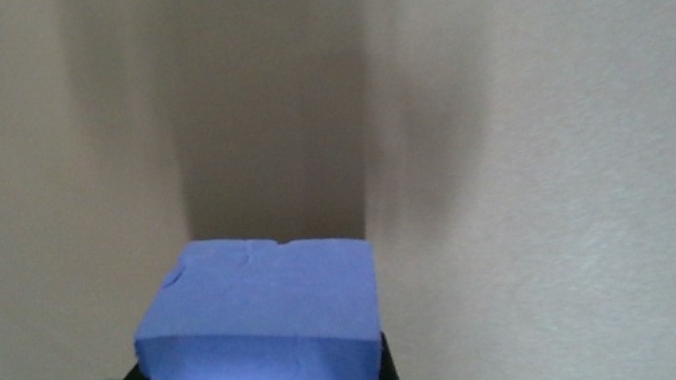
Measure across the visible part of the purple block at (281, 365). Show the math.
Real span ≈ 5.6 cm
Opposite edges: (141, 365), (378, 365)
Span in the image = 378 − 141 = 237 px
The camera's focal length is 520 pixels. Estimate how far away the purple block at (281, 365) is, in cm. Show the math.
Depth = focal length × real span / span in the image = 520 × 5.6 / 237 = 12.3 cm
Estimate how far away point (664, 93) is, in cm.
14.7
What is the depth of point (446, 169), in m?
0.170
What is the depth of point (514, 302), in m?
0.176
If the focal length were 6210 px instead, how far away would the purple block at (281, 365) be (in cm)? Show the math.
Depth = focal length × real span / span in the image = 6210 × 5.6 / 237 = 146.7 cm
